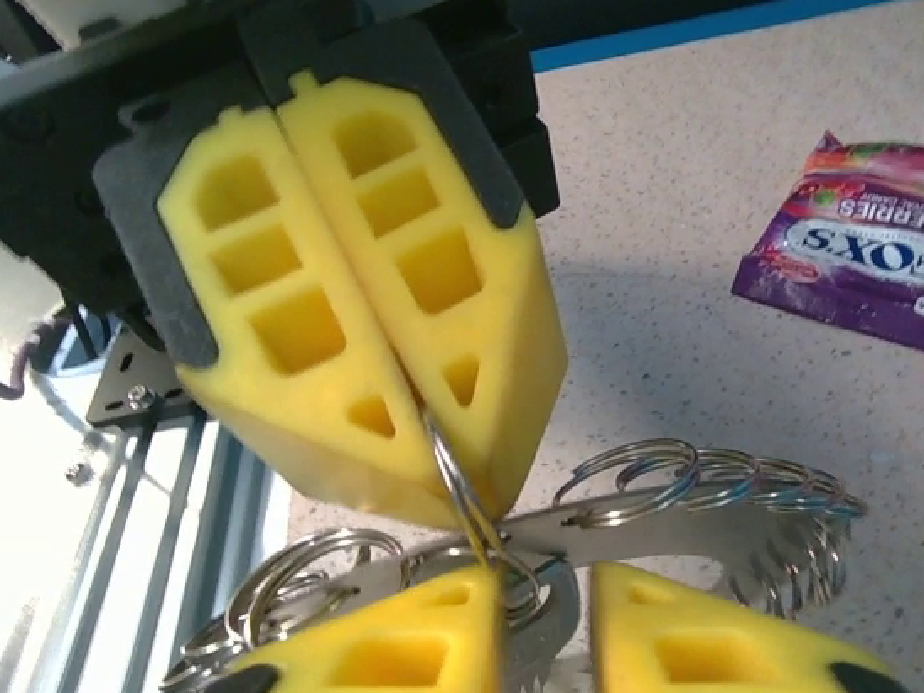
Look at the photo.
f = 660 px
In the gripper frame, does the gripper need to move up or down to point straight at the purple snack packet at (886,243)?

The gripper should go down.

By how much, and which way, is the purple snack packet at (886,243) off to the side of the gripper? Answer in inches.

Just about 7.4 inches right.

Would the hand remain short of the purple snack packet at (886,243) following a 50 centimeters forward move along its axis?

No.

